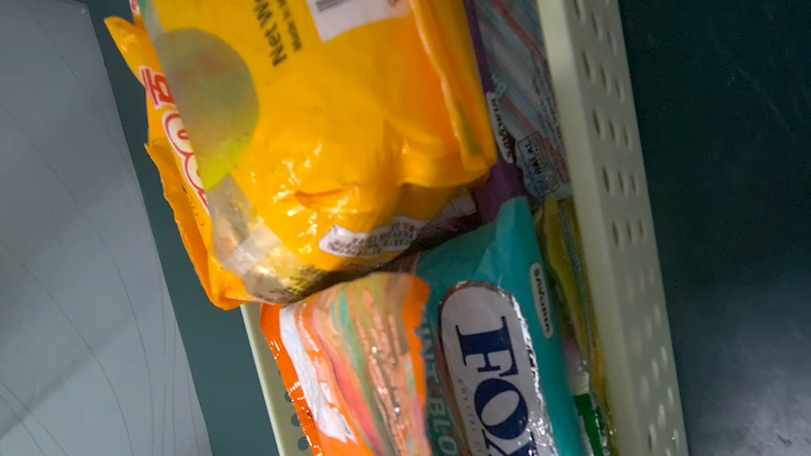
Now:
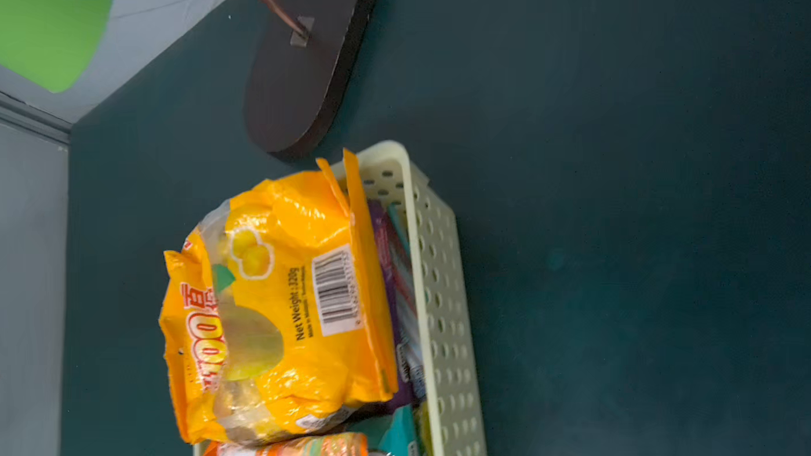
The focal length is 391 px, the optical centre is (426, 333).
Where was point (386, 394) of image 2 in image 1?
[475, 162]
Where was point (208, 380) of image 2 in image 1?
[210, 214]
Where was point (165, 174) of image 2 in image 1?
out of view
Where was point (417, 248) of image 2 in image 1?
out of view
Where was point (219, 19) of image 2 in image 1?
out of view
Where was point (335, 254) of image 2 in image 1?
out of view
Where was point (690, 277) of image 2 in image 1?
out of view
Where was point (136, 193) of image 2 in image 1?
hidden
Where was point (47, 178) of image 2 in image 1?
[76, 48]
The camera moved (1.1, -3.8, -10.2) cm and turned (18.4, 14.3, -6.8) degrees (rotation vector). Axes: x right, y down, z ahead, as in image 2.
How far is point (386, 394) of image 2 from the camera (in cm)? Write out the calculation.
Same point in image 1: (475, 162)
Lens distortion: small, but non-square pixels can throw off triangulation
Estimated depth ~ 20.7 cm
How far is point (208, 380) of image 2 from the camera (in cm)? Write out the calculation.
Same point in image 1: (210, 214)
Lens distortion: small
Corrected for the turn = (210, 214) rotated by (-18.4, -14.3, 6.8) degrees = (90, 300)
Parallax in x = 90 - 208 = -118 px
Pixels from centre = 90 - 426 = -336 px
Depth = (focal length * move right - pixels from centre * move ahead) / parallax = (391 * 1.1 - (-336) * (-10.2)) / (-118) = (430.1 - 3427.2) / (-118) = -2997.1 / (-118) = 25.4 cm
